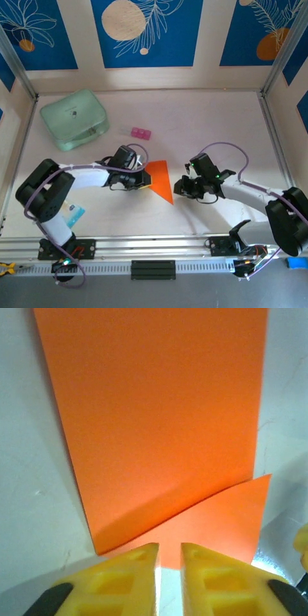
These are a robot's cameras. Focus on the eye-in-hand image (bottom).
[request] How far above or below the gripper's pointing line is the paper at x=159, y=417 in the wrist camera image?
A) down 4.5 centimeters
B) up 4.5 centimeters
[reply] B)
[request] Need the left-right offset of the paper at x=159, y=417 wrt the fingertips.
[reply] Left 0.4 centimeters.
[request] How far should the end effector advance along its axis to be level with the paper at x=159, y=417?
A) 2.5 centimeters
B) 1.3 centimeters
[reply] A)
